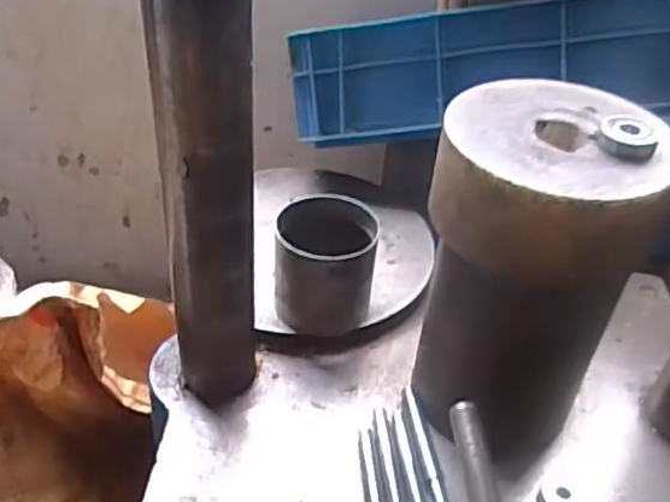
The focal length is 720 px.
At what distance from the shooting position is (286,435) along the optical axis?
1.887 feet

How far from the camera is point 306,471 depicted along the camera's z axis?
21.62 inches

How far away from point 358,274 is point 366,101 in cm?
23.4

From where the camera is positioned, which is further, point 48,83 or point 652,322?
point 48,83

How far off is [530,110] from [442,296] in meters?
0.145

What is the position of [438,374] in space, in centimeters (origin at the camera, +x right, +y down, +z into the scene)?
(8.2, 9.8, 57.5)

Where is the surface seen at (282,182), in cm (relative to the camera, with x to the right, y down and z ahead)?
(-5.9, -7.6, 80.8)

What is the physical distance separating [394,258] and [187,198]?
0.958 ft

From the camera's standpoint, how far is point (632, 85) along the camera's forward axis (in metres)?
0.727

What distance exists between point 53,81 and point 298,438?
2.552ft

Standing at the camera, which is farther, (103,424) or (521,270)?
(103,424)

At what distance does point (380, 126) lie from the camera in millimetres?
770

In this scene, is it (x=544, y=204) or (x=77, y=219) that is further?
(x=77, y=219)

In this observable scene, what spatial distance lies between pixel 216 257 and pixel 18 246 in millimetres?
901

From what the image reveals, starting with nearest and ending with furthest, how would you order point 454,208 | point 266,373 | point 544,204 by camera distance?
point 544,204
point 454,208
point 266,373

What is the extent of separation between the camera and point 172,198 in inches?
19.21

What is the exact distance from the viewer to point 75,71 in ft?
3.575

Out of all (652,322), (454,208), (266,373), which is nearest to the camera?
(454,208)

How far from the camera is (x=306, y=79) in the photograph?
0.766 metres

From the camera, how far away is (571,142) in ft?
1.577

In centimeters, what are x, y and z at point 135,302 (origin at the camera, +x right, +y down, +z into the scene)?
(-20.8, 5.3, 74.4)

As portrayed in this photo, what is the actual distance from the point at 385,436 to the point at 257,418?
106 millimetres

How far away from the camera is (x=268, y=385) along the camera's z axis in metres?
0.612
